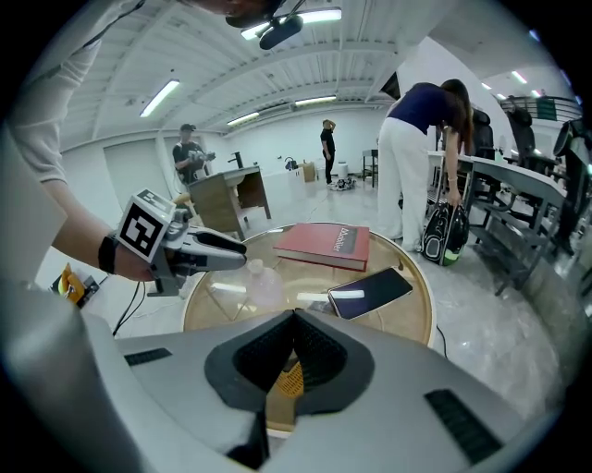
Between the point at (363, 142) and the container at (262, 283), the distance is 579.4 cm.
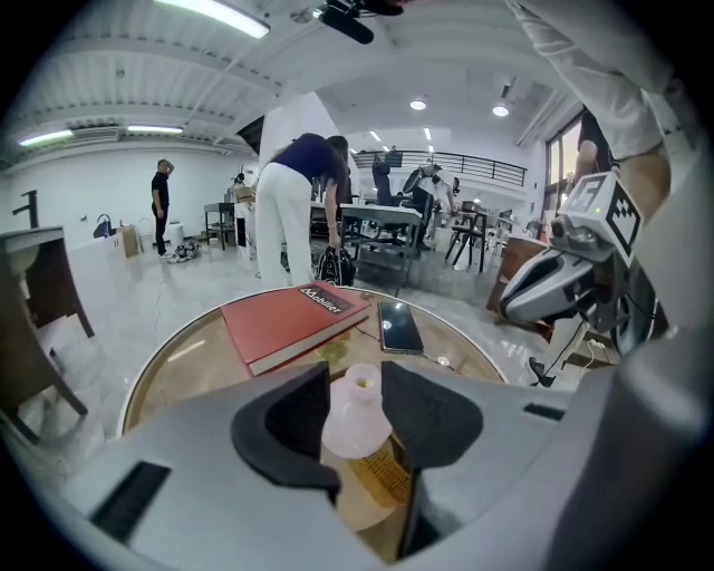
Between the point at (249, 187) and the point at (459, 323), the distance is 414.1 cm.
